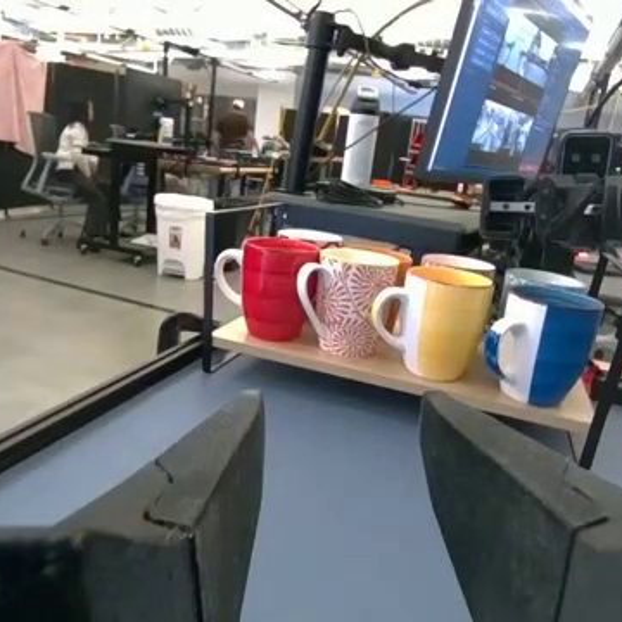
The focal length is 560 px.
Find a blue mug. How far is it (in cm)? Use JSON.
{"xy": [539, 339], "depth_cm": 50.3}
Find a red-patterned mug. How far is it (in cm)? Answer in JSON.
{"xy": [355, 270], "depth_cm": 56.6}
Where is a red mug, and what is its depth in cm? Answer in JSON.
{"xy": [272, 258], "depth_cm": 59.0}
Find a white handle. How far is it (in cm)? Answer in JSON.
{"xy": [232, 256], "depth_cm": 63.8}
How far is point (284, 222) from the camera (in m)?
1.245
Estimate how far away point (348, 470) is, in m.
0.466
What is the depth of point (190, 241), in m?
4.567
